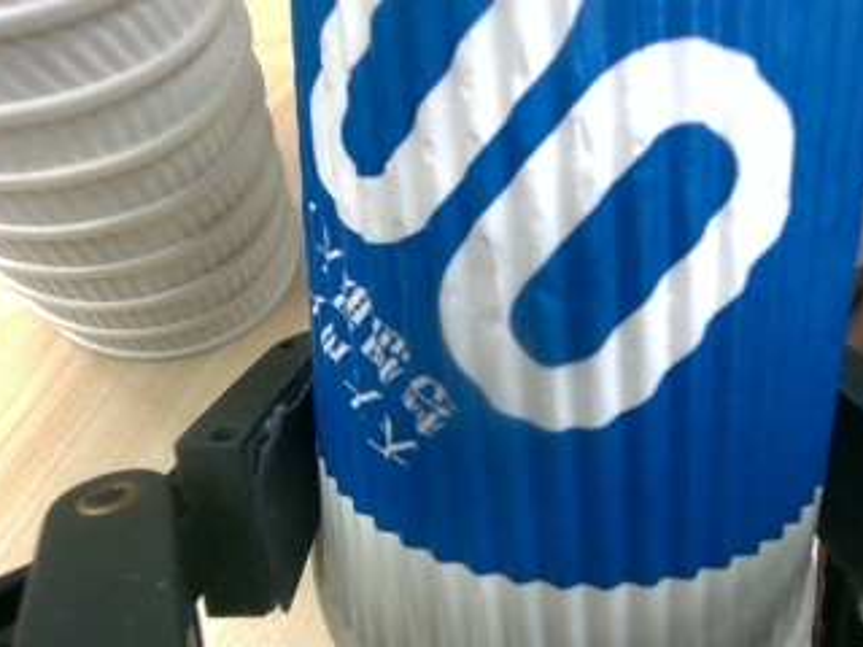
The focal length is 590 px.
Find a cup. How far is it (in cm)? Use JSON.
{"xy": [573, 311], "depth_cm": 5.0}
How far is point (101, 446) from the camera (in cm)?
15.8
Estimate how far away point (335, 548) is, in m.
0.070
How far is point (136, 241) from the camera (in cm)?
12.9
